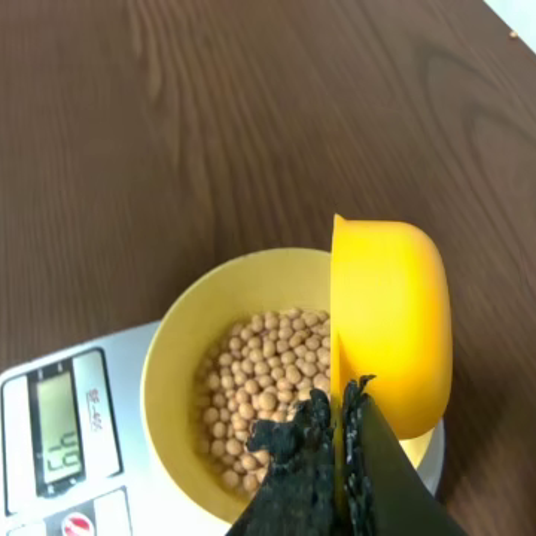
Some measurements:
(1) Hit the display from its right side, as seen in the image: would it move toward the picture's middle?
Solution: No.
(2) To shove the display toward the middle of the image, which side of it do you press on, left or right?
Solution: Left.
(3) If the camera had to dodge the scale near (84,484), which way should it dodge, right or left?
Solution: Right.
